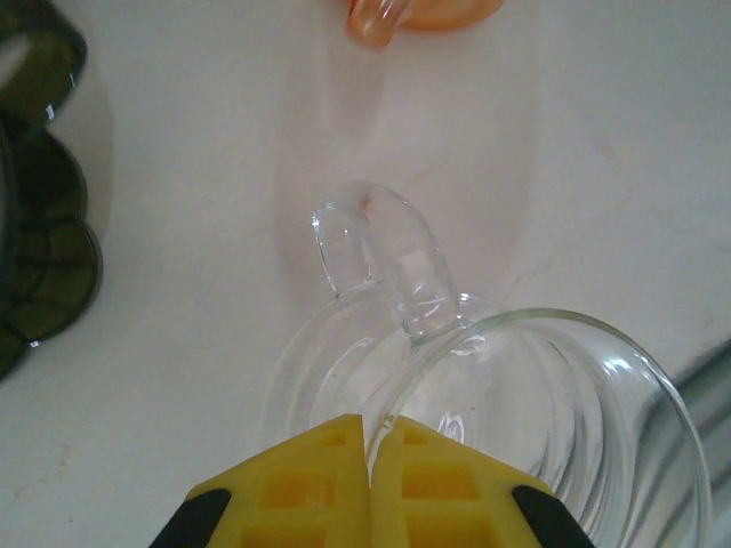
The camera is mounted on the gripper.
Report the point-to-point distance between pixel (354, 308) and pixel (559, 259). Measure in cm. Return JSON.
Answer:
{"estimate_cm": 10.1}
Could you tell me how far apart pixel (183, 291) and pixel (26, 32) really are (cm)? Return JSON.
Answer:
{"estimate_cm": 9.1}
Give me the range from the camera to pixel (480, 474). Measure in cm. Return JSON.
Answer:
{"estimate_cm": 6.7}
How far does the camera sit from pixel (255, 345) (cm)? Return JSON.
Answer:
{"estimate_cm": 16.9}
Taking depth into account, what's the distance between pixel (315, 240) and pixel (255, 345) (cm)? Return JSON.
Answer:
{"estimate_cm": 4.6}
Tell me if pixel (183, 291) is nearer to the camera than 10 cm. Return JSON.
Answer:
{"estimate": false}
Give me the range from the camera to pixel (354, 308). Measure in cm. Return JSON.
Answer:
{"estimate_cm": 18.3}
